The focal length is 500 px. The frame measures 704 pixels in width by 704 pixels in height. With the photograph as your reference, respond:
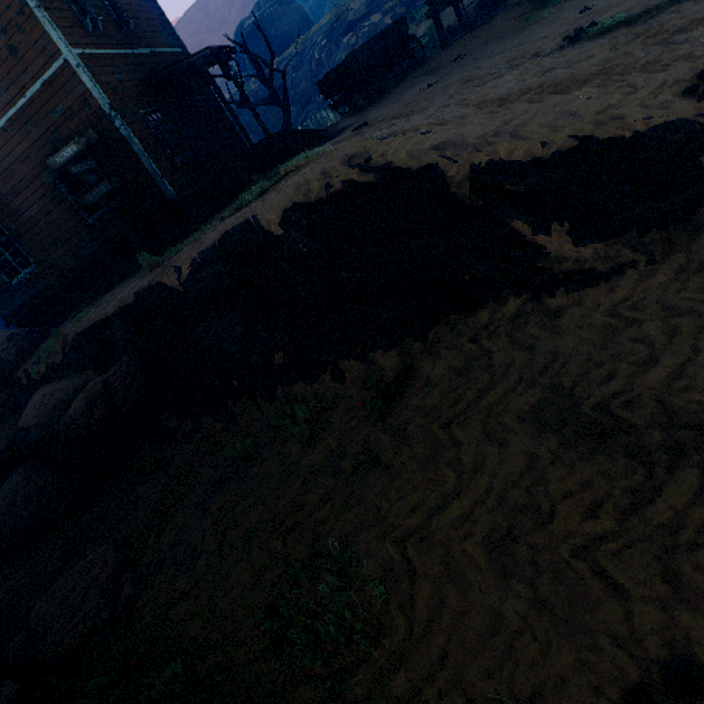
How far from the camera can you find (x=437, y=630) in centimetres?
329

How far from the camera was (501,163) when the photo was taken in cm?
679

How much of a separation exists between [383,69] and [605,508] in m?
17.2

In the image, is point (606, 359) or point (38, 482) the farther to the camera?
point (38, 482)

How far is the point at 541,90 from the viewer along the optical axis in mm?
8474

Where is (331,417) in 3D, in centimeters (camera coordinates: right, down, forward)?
(-28, 87, 643)

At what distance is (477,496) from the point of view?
409cm

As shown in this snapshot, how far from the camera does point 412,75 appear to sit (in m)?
16.9

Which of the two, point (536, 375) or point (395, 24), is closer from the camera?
point (536, 375)

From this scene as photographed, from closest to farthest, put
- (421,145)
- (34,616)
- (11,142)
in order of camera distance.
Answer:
1. (34,616)
2. (421,145)
3. (11,142)

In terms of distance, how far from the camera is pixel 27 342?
12.5 meters

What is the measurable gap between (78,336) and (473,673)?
33.9ft

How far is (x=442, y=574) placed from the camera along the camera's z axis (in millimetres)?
3643

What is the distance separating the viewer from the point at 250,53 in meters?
19.6

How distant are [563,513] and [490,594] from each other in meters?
0.78

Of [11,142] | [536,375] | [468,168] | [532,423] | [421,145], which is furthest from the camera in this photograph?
[11,142]

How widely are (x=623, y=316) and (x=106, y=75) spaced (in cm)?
1419

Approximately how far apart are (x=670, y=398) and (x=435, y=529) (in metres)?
2.03

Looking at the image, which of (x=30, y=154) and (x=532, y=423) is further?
(x=30, y=154)

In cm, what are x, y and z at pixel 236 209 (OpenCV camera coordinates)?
(-257, -310, 1106)

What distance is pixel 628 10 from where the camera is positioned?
1077 cm

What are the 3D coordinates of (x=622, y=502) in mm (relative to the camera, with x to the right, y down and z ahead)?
(1798, 1029, 3440)

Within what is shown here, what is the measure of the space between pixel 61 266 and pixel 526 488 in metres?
15.8
